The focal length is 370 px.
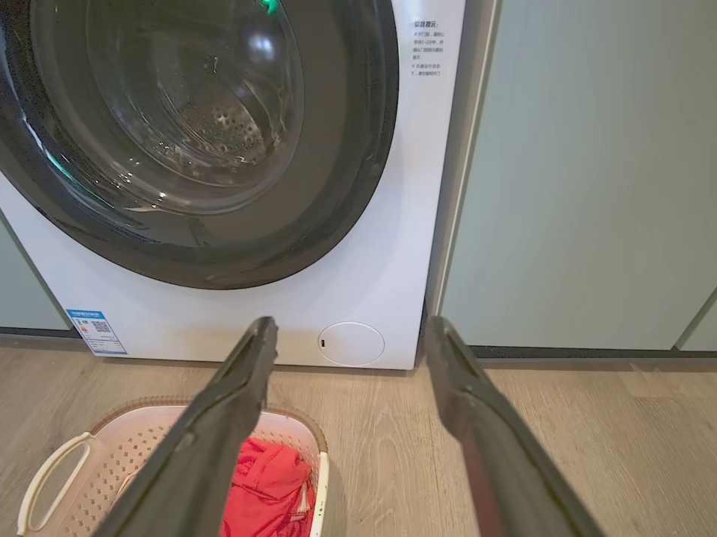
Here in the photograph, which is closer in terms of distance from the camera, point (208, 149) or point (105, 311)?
point (208, 149)

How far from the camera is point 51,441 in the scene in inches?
22.32

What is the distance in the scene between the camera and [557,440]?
1.923ft

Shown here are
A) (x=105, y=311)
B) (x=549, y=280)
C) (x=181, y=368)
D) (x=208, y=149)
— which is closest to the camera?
(x=208, y=149)

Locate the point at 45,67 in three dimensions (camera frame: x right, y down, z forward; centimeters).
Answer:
(-35.0, -22.5, 38.2)

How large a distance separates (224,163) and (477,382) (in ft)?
1.46

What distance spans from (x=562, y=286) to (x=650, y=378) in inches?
12.63

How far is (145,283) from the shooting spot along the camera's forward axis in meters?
0.56

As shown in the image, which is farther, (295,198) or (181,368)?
(181,368)

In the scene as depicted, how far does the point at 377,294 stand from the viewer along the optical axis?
554mm

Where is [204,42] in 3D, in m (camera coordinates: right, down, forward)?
(-0.161, -0.236, 0.371)

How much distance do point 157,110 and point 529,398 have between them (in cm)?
71.4

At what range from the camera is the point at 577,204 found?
47.8 centimetres

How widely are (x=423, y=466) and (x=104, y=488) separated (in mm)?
426

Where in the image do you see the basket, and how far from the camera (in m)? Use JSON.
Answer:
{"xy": [95, 455], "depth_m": 0.419}

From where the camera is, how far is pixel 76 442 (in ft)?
1.31

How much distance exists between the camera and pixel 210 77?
0.39 metres

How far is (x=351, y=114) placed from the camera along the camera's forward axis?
36.3 centimetres
